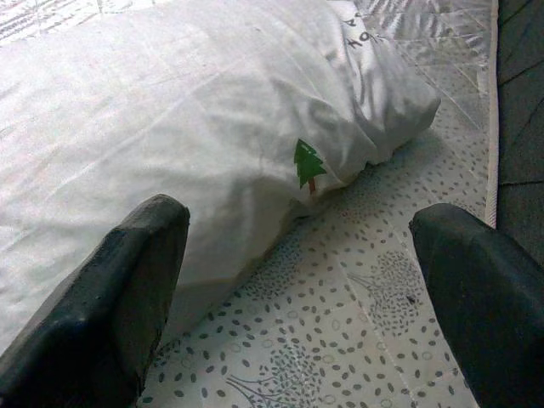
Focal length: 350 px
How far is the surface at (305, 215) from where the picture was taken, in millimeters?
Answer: around 421 mm
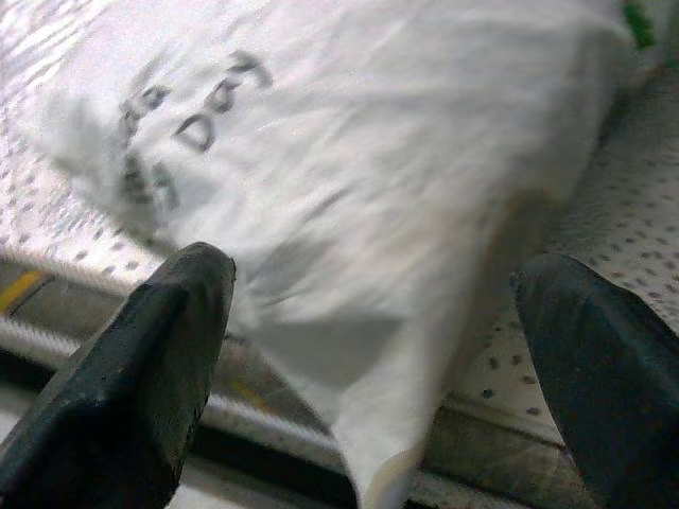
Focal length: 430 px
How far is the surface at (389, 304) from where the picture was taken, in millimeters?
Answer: around 185 mm
